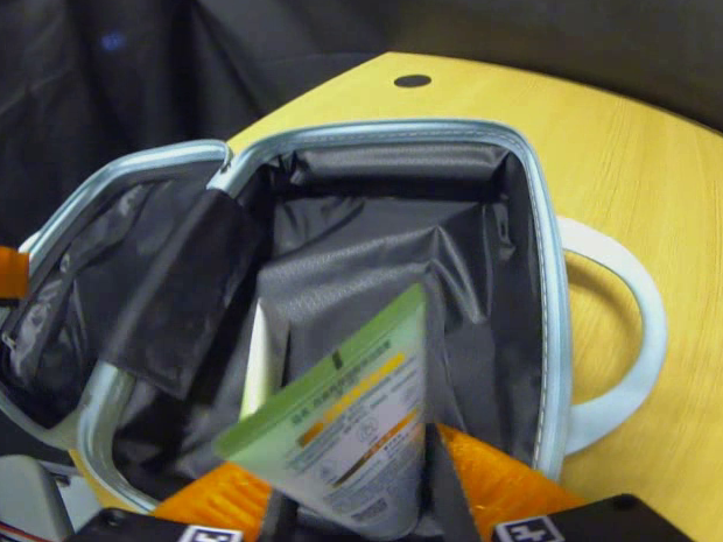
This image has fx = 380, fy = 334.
point (489,274) observed depth (centimetres) ... 23
depth reading for point (388,157) (centimetres) ... 27
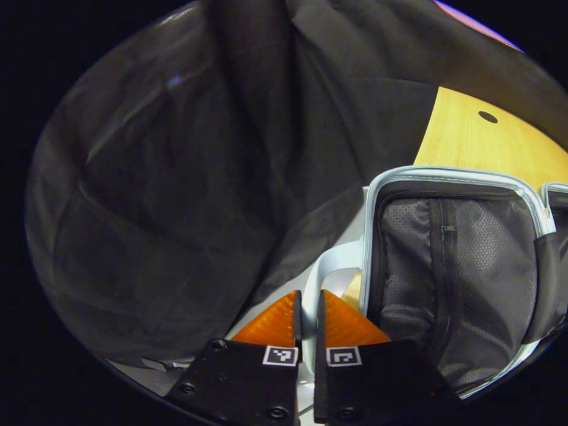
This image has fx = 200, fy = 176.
point (250,102) observed depth (centimetres) ... 36
depth reading for point (340,307) (centimetres) ... 10
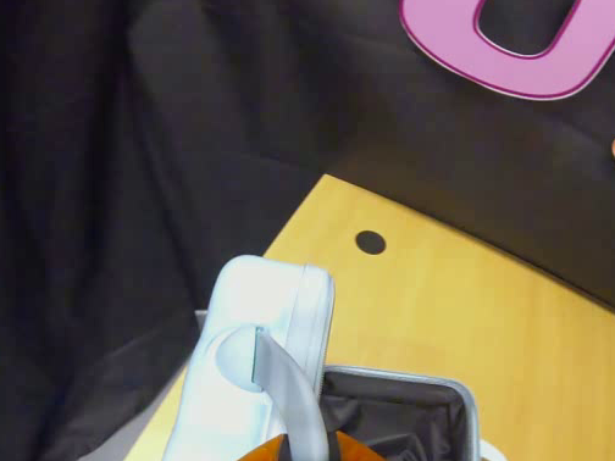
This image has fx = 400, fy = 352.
point (504,351) observed depth (centimetres) ... 36
depth reading for point (153,151) (centimetres) ... 71
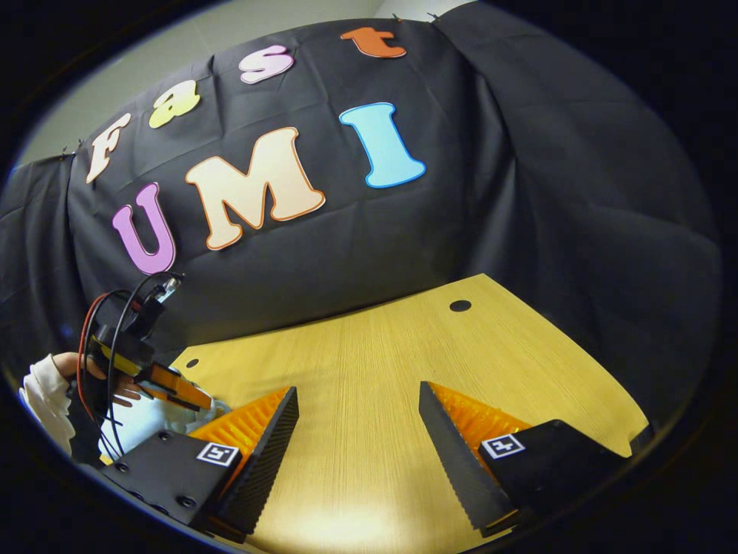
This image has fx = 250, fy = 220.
point (362,295) observed depth (centimetres) ... 71
depth reading for point (261,332) (centimetres) ... 72
